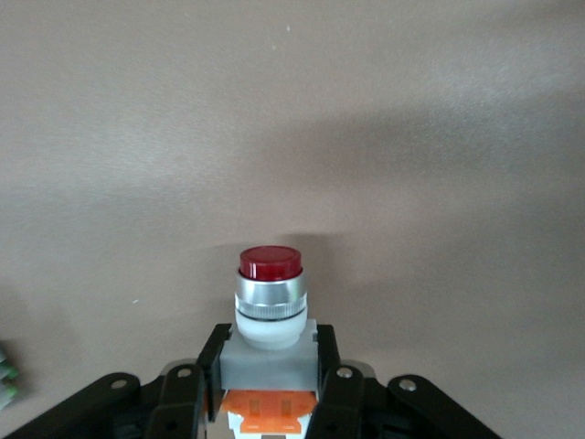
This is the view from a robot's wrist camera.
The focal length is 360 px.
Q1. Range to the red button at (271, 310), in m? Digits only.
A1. 0.126

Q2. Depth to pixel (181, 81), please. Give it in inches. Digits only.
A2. 6.2

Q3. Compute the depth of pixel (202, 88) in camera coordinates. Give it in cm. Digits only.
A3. 15.7

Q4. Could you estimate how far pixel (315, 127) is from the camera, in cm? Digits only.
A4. 15.9

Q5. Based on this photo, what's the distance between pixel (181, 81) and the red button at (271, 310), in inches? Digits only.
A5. 4.2

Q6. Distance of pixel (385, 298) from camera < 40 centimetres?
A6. Yes.

